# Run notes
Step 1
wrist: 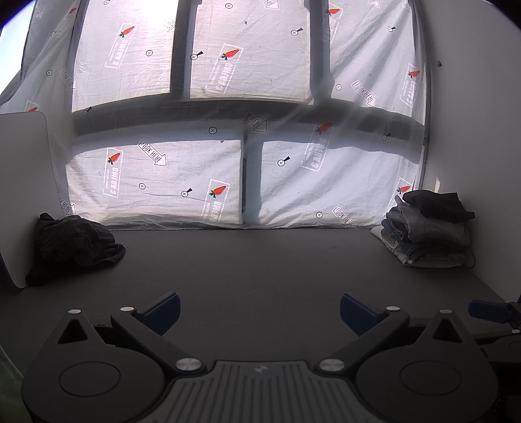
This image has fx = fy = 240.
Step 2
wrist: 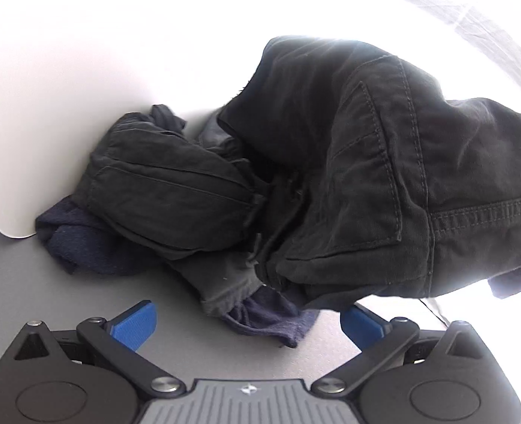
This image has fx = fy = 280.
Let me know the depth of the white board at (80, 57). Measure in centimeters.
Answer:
20.1
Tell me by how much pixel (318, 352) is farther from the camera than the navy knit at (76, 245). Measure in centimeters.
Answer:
7.4
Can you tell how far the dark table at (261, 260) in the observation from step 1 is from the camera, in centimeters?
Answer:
75.1
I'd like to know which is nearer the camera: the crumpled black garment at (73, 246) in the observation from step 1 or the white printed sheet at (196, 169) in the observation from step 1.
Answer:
crumpled black garment
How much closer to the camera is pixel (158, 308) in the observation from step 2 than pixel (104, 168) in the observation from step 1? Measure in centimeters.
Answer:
55.4
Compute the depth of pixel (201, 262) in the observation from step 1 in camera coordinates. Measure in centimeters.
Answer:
73.7
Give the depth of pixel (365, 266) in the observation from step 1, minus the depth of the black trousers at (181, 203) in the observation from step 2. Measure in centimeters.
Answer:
48.3
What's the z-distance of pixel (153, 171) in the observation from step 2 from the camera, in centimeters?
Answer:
24.2
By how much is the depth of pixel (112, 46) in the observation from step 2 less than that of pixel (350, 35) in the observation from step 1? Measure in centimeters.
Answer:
46.2
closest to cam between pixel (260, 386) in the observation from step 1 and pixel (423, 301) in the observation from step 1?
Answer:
pixel (260, 386) in the observation from step 1
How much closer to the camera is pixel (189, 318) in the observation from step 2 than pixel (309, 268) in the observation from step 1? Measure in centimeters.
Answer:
42.1
